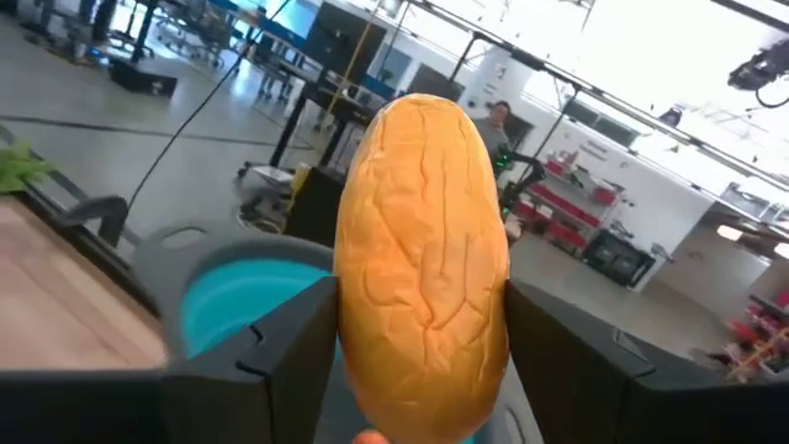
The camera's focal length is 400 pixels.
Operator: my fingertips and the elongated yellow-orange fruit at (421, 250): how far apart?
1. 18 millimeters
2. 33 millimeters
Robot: 1
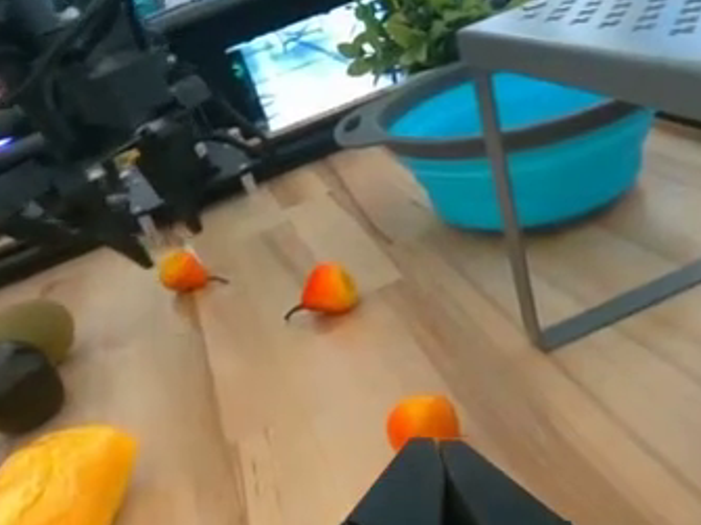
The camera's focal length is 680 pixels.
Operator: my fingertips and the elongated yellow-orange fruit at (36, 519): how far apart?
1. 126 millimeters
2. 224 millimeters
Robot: 2
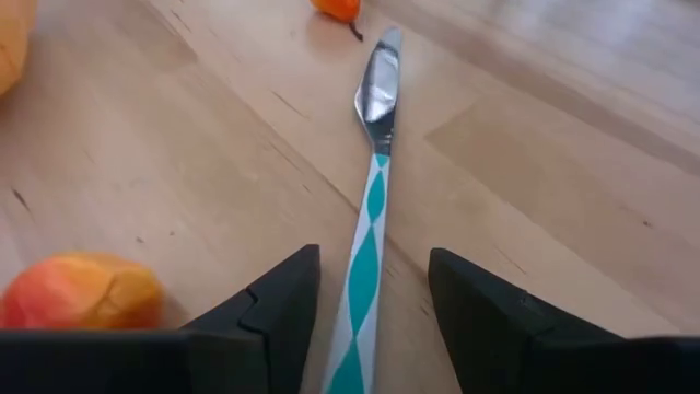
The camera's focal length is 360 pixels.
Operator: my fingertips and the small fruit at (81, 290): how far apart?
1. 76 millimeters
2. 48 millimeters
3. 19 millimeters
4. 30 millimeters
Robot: 1
